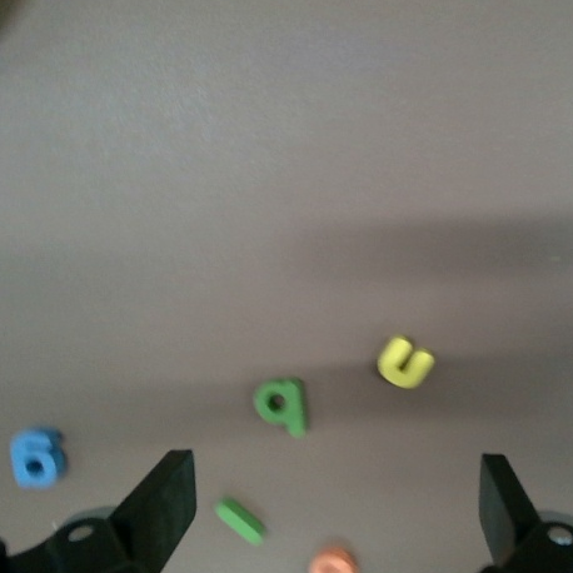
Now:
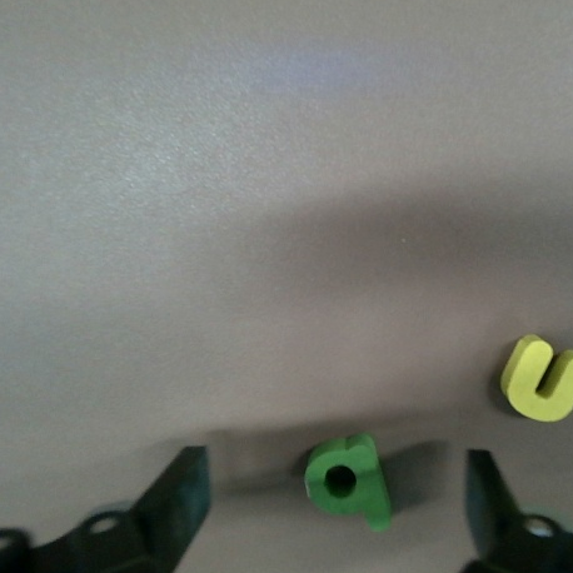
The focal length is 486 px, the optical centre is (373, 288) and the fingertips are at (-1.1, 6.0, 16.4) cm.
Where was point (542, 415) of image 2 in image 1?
[400, 383]
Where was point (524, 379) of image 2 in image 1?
[392, 361]
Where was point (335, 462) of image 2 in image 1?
[275, 391]
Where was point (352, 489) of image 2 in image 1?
[283, 409]
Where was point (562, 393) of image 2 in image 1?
[414, 372]
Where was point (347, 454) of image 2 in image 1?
[282, 389]
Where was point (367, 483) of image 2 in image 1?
[292, 407]
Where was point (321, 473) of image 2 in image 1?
[265, 396]
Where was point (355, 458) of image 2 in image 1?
[288, 392]
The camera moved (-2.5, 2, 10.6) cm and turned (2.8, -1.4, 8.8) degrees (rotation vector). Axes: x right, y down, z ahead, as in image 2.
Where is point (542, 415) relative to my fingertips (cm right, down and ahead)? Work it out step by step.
Match in image 1: (400, 383)
Lens distortion: small
Corrected for the turn = (400, 383) rotated by (-2.8, 1.4, -8.8) degrees = (428, 402)
Disparity in x = 428 - 542 = -114 px
Pixels from centre = 428 - 373 = 55 px
Depth = (focal length · move right - pixels from centre · move ahead) / disparity = (486 · (-2.5) - 55 · 10.6) / (-114) = (-1215 - 583) / (-114) = -1798 / (-114) = 15.8 cm
Right of the camera = (x - centre x) · depth / focal length = (542 - 373) · 15.8 / 486 = 5.5 cm
Down from the camera = (y - centre y) · depth / focal length = (415 - 288) · 15.8 / 486 = 4.1 cm
From the fingertips = (right, down, depth) - fingertips = (5.5, 4.1, 15.8) - (-1.1, 6.0, 16.4) = (6.6, -1.9, -0.6) cm
Between the fingers? no
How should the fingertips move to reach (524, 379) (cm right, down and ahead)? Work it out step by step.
Match in image 1: (392, 361)
Lens distortion: small
Corrected for the turn = (392, 361) rotated by (-2.8, 1.4, -8.8) degrees = (417, 381)
Disparity in x = 417 - 524 = -107 px
Pixels from centre = 417 - 373 = 44 px
Depth = (focal length · move right - pixels from centre · move ahead) / disparity = (486 · (-2.5) - 44 · 10.6) / (-107) = (-1215 - 466.4) / (-107) = -1681.4 / (-107) = 15.7 cm
Right of the camera = (x - centre x) · depth / focal length = (524 - 373) · 15.7 / 486 = 4.9 cm
Down from the camera = (y - centre y) · depth / focal length = (379 - 288) · 15.7 / 486 = 2.9 cm
From the fingertips = (right, down, depth) - fingertips = (4.9, 2.9, 15.7) - (-1.1, 6.0, 16.4) = (6.0, -3.1, -0.7) cm
Between the fingers? no
